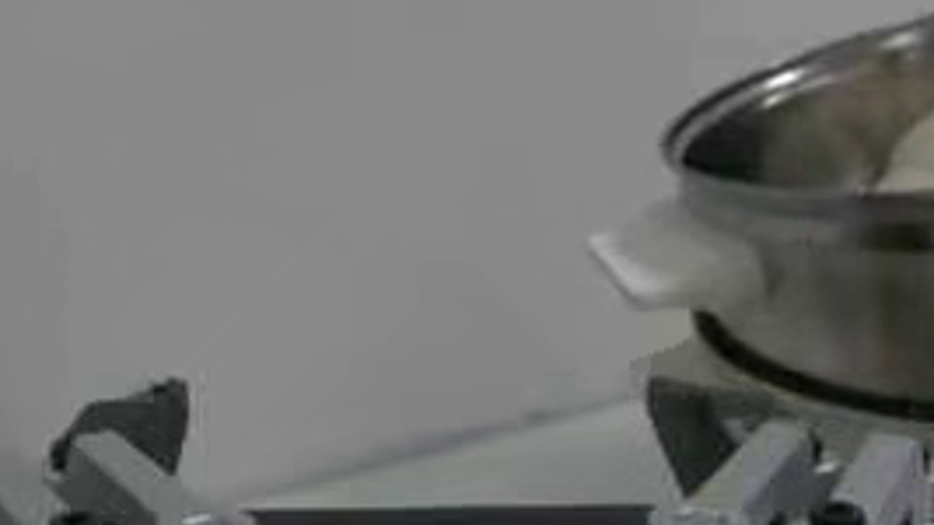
How wide is the handle near (x=680, y=267), for grasping purposes? approximately 0.041 m
Estimate the distance between the camera and the handle near (x=680, y=267). approximately 0.399 m
